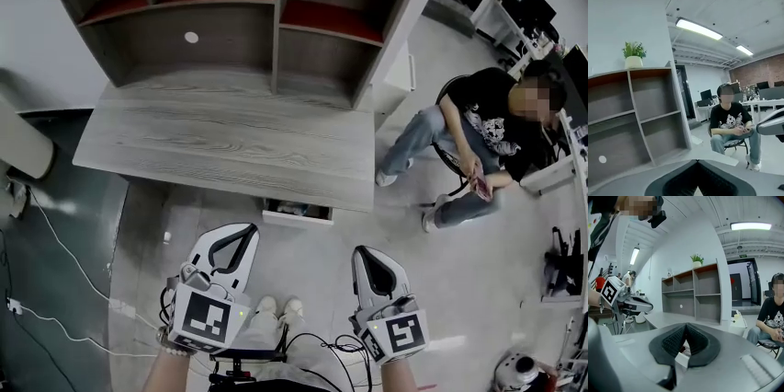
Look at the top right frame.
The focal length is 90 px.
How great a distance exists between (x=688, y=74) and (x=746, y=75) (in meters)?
3.496

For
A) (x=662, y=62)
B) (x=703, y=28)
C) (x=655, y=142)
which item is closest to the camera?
(x=655, y=142)

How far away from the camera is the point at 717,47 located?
339.3 centimetres

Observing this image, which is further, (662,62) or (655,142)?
(662,62)

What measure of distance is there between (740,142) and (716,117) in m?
0.468

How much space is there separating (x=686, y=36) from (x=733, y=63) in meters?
3.602

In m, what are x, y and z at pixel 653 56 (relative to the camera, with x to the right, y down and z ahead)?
(-0.242, -0.315, 0.673)

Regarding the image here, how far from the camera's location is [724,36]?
2807 mm

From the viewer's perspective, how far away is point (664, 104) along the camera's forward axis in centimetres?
65.7

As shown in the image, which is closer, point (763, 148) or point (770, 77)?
point (763, 148)

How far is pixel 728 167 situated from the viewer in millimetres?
70

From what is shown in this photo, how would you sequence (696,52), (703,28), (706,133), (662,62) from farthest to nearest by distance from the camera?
(696,52) → (706,133) → (703,28) → (662,62)

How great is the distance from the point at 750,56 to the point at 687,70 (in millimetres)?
3646

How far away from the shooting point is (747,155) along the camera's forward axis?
2.954ft

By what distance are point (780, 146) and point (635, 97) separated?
2193mm

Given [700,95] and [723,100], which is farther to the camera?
[700,95]

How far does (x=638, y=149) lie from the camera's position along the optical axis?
511 mm

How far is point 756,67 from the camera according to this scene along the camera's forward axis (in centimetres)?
421.0

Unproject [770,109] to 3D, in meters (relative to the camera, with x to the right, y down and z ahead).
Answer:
(3.849, 0.383, 3.157)

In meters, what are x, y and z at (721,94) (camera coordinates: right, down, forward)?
(0.412, -0.047, 1.021)

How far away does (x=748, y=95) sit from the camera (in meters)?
2.140

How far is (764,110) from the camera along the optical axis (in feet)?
10.720

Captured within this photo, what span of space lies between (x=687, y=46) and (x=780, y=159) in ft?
11.957
